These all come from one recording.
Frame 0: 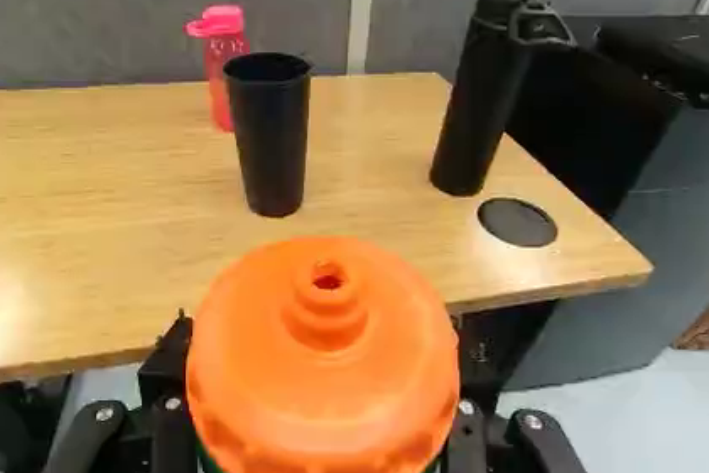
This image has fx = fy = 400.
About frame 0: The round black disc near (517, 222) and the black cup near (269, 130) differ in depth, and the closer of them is the black cup.
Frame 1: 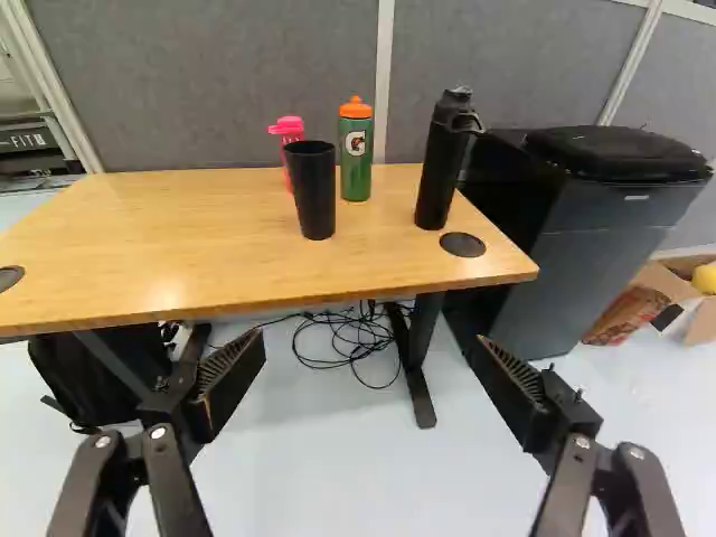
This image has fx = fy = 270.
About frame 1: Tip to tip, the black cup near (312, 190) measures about 180 mm.
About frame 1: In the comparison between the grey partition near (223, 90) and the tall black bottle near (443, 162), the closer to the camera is the tall black bottle.
